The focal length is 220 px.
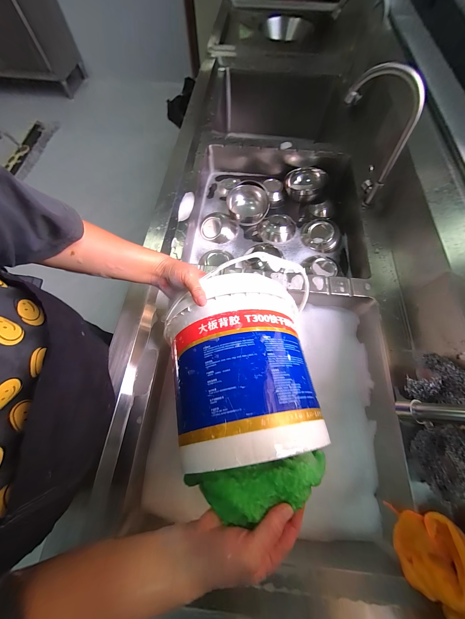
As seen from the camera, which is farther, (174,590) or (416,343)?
(416,343)

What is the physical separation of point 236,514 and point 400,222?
34.46 inches

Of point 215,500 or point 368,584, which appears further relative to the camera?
point 368,584

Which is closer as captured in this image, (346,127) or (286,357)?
(286,357)

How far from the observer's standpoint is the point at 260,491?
0.234 metres

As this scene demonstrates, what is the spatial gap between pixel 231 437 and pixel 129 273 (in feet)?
0.941

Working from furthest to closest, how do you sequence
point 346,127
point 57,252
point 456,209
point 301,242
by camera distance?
point 346,127 → point 301,242 → point 456,209 → point 57,252

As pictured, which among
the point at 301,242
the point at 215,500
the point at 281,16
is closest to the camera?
the point at 215,500

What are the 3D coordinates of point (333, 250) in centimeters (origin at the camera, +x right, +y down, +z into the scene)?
(33.4, -19.5, 71.5)

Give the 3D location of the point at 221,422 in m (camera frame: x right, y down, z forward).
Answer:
(-0.014, 0.140, 0.267)

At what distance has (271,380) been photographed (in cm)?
29.0

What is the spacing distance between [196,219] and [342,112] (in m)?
0.794

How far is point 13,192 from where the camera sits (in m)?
0.218

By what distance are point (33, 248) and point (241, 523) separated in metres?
0.401

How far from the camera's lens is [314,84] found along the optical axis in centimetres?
107.2

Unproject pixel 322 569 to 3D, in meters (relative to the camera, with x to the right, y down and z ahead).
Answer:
(0.146, 0.421, 0.350)

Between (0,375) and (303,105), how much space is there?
1.679 meters

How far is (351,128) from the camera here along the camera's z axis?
37.86 inches

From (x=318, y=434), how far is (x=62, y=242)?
424 mm

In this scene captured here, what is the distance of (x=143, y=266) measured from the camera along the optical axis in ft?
1.165

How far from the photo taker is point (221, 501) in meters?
0.247

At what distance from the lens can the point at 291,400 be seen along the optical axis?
0.284m

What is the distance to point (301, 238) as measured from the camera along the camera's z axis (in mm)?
748
